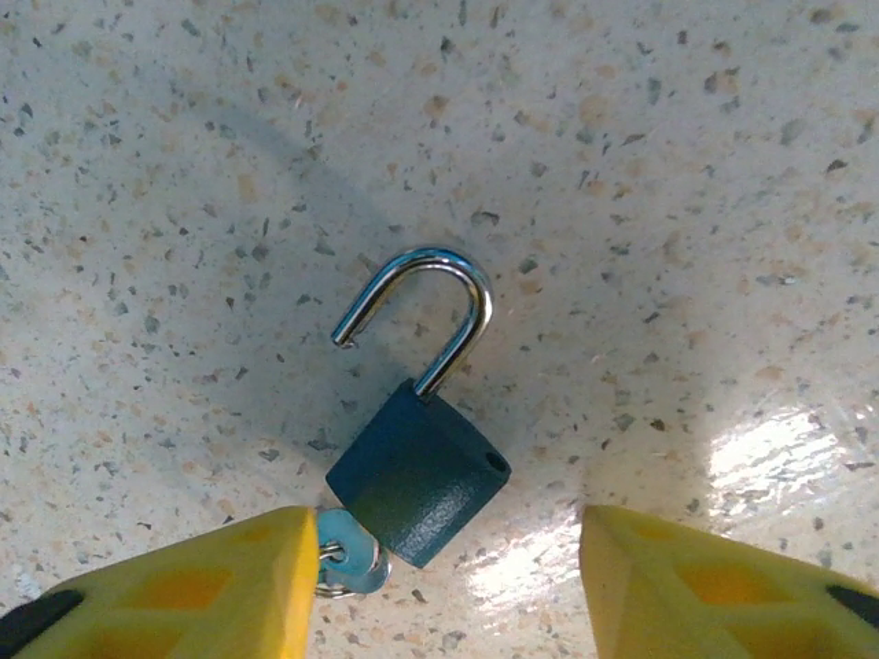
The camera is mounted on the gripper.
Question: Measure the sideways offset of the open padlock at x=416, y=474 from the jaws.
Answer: 0.2in left

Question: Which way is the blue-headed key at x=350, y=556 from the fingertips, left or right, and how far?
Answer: 0.8in left

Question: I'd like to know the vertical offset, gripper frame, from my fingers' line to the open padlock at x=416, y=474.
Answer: 0.5in up

